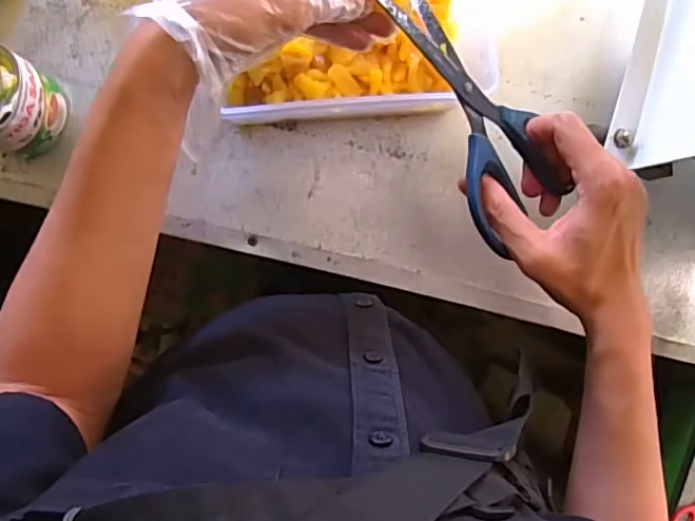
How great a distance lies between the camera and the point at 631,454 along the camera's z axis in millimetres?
384

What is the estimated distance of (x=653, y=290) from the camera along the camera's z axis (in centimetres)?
53.0

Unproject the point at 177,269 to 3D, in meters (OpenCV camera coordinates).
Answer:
(-0.358, 0.017, 1.342)

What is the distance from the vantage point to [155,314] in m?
1.347

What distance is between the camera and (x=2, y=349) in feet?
1.140

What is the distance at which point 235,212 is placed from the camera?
1.656 ft

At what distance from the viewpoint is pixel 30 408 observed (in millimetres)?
318

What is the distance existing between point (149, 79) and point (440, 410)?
0.801 ft

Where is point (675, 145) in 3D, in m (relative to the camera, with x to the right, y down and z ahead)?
(0.231, -0.083, 0.412)

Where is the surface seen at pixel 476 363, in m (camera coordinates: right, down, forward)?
(0.258, 0.203, 1.271)

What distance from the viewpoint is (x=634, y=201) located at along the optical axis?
1.257ft

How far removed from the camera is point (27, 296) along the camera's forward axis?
1.121 ft

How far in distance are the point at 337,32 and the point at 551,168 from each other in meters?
0.167

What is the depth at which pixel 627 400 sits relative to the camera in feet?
1.263
